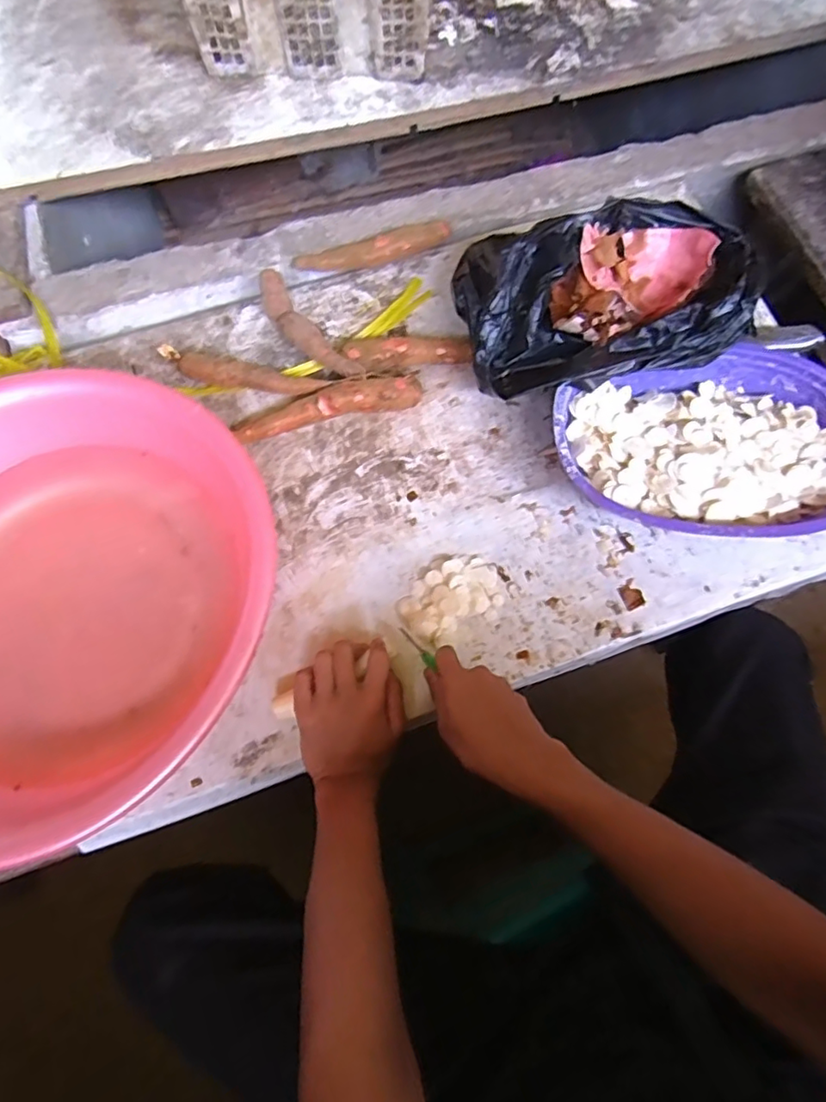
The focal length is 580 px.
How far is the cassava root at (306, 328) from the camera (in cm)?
68.2
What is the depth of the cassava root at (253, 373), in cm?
66.9
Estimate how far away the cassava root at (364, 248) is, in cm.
72.6
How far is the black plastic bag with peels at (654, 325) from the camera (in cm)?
62.8
